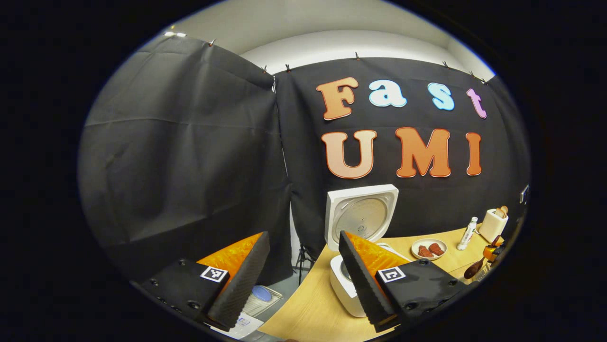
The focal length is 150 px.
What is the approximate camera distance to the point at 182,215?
14.46 inches

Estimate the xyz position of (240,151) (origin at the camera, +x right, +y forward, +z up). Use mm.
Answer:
(-293, 652, 105)

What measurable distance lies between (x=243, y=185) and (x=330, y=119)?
63.5 cm

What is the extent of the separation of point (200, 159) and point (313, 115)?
71.0 centimetres

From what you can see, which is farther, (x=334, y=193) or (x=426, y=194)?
(x=426, y=194)

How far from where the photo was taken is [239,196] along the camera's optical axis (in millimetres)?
631

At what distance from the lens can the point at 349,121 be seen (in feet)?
2.615

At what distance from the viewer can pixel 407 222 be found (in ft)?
2.250

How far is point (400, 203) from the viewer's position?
2.319ft

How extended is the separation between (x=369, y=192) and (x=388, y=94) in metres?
0.714

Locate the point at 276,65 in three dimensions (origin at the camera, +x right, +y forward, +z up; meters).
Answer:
(-0.229, 0.945, 0.983)

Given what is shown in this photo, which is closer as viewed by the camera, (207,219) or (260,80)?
(207,219)

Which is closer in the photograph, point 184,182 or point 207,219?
point 184,182

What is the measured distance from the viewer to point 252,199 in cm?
71.0

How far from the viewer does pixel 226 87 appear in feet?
1.857

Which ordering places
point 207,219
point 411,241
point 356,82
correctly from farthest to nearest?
point 356,82, point 411,241, point 207,219

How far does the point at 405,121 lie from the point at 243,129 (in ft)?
2.815

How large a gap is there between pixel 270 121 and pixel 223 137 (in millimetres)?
396

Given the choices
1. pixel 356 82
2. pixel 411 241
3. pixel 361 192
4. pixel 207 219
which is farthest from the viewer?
pixel 356 82

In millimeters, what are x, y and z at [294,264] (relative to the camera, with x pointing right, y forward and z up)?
(-94, 1196, -1008)

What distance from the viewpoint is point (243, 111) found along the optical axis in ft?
2.253

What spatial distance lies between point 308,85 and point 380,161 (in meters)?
0.717

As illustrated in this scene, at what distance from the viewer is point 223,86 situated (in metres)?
0.544
